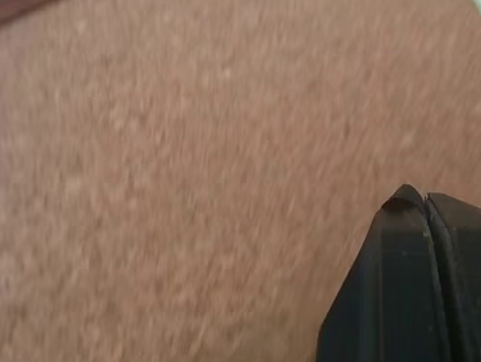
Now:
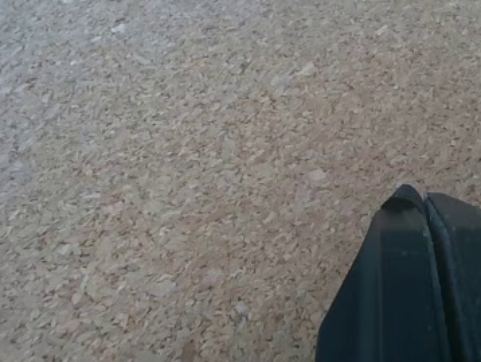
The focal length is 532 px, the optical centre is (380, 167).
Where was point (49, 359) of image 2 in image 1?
out of view
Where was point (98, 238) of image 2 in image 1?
[211, 289]
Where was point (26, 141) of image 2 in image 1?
[139, 179]
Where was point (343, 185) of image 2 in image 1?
hidden
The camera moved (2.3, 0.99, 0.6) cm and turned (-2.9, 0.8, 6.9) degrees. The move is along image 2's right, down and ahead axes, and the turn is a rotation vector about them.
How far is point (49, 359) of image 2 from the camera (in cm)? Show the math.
Match in image 1: out of view, so can't triangulate
Estimated depth ≈ 9.2 cm
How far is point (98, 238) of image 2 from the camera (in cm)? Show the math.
Match in image 1: (211, 289)
Lens distortion: small
With the camera's turn undone = (211, 289) rotated by (2.9, -0.8, -6.9) degrees = (219, 281)
Parallax in x = 219 − 98 = 121 px
Pixels from centre = 219 − 380 = -161 px
Depth = (focal length × move right − pixels from centre × move ahead) / parallax = (532 × 2.3 − (-161) × 0.6) / 121 = (1223.6 − (-96.6)) / 121 = 1320.2 / 121 = 10.9 cm
